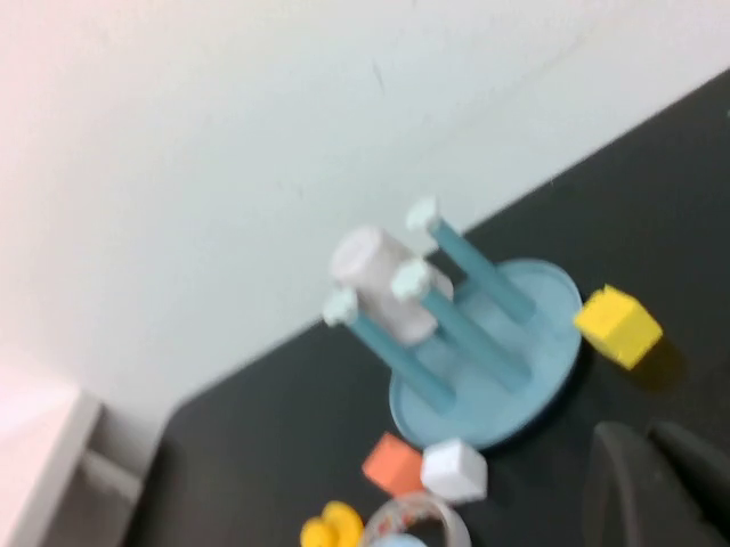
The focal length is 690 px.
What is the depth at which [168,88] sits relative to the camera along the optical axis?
22.08 inches

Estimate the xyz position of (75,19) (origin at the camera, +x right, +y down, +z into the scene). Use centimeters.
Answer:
(-21.5, -20.2, 53.4)

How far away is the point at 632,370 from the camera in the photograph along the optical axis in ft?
1.25

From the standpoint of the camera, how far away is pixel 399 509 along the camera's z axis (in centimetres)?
42.3

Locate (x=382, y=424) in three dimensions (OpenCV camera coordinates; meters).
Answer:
(0.020, 0.104, 0.501)

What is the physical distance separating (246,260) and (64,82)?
0.22 meters

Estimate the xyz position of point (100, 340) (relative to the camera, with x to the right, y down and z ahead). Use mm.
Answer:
(-289, 66, 786)

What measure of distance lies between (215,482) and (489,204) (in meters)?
0.34

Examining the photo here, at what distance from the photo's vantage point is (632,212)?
0.46 m

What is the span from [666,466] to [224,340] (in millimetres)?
684

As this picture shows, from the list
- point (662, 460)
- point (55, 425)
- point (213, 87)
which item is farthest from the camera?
point (55, 425)

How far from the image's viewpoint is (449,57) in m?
0.50

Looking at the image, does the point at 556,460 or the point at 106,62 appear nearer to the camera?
the point at 556,460

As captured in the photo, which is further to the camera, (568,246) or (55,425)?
(55,425)

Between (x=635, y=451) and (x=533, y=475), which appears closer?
(x=635, y=451)

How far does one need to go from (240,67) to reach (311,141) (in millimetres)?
81

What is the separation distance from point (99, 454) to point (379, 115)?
0.67 m

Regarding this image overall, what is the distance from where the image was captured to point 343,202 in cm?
60.5

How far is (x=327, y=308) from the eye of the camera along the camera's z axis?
16.95 inches

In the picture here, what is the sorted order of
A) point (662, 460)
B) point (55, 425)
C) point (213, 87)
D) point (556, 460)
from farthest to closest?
point (55, 425)
point (213, 87)
point (556, 460)
point (662, 460)

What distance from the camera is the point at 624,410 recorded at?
36.9cm

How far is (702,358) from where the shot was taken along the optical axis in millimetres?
357

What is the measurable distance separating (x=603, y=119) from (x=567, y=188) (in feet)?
0.19
